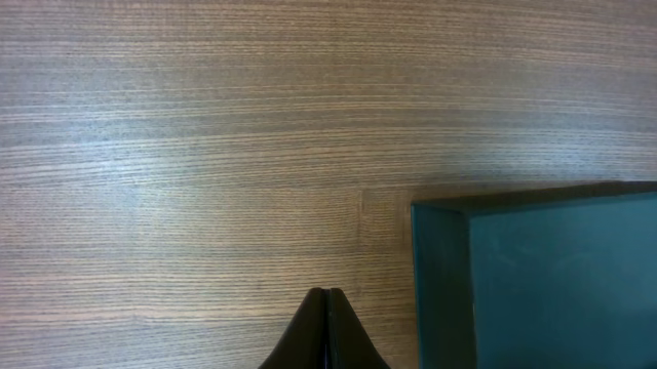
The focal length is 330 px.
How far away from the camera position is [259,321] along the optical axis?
0.25 metres

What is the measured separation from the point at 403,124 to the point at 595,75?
177mm

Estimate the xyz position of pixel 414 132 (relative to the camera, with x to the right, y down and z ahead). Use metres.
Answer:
(0.067, -0.042, 0.261)

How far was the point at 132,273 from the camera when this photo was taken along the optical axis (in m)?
0.24

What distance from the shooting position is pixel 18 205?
0.23 metres

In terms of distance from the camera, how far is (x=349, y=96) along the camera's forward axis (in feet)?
0.83

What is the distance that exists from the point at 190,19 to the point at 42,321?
0.23m

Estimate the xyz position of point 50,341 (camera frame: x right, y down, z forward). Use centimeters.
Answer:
(-19.4, 10.9, 23.0)

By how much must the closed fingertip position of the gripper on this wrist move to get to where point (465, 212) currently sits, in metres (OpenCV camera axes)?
(0.077, -0.019, 0.090)

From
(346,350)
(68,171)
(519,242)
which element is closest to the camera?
(346,350)

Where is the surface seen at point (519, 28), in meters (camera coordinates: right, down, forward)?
(0.157, -0.130, 0.270)

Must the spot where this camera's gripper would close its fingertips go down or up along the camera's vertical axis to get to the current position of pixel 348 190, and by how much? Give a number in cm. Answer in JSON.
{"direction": "up", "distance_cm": 3.0}

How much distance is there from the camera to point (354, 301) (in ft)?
0.85

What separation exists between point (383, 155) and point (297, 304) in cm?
13.2

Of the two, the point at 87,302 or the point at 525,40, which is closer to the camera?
the point at 87,302

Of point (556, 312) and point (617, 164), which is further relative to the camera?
point (617, 164)

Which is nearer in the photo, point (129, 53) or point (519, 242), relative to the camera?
point (519, 242)

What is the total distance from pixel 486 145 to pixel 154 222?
0.26m

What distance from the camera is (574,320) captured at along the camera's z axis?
0.19 metres

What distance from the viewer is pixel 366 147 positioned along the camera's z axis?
25.6 cm

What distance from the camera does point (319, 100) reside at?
0.822 feet

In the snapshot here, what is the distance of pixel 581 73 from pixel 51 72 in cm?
40.8

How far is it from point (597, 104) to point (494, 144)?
103mm

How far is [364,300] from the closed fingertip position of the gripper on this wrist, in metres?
0.18

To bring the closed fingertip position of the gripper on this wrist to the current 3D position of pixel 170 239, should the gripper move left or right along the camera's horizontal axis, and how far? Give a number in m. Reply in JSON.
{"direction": "left", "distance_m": 0.113}

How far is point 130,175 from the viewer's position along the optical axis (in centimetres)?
23.4

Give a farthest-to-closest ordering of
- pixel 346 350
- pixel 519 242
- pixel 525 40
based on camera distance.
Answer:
pixel 525 40, pixel 519 242, pixel 346 350
